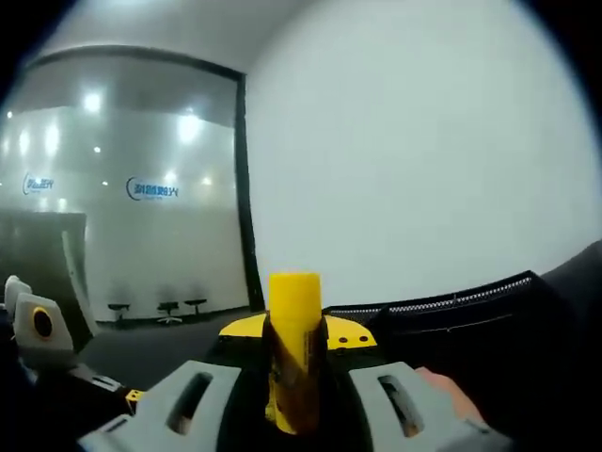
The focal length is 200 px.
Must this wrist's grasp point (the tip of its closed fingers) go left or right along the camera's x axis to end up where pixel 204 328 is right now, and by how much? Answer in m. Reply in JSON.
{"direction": "left", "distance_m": 0.313}

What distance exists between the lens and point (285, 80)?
2.592ft

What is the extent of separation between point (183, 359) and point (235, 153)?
3.135 feet

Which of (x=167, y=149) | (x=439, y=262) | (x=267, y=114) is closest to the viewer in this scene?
(x=439, y=262)

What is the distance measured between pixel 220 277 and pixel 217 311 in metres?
0.14

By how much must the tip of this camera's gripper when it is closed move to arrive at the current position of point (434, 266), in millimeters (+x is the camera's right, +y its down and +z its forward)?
(294, 39, 241)

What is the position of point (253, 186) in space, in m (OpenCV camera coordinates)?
(-0.216, -0.182, 0.922)

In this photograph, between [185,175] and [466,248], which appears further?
[185,175]

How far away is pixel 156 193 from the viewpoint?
66.1 cm

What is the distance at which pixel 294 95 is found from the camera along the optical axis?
2.402 feet

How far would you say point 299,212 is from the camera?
685mm

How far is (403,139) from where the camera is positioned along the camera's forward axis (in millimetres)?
425

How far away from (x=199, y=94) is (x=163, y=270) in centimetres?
100.2

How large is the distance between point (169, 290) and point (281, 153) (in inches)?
27.65

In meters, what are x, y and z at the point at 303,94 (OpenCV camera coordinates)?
(0.018, -0.536, 0.693)

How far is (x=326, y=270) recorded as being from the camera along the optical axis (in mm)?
591

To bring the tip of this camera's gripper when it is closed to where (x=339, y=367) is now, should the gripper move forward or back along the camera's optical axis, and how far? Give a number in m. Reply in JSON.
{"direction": "back", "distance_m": 0.069}

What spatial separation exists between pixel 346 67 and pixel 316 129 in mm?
279

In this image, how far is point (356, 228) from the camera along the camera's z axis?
523 mm

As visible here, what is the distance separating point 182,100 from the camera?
81.3 centimetres

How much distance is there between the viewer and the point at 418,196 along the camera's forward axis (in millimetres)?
403

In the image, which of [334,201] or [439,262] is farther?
[334,201]

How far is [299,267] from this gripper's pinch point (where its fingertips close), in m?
0.56

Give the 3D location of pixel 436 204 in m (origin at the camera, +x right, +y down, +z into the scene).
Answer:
(0.311, -0.046, 0.370)

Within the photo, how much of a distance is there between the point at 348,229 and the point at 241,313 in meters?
0.58

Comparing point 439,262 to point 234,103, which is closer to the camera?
point 439,262

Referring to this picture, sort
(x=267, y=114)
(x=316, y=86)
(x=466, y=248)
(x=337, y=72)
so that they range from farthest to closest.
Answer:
(x=267, y=114) → (x=316, y=86) → (x=337, y=72) → (x=466, y=248)
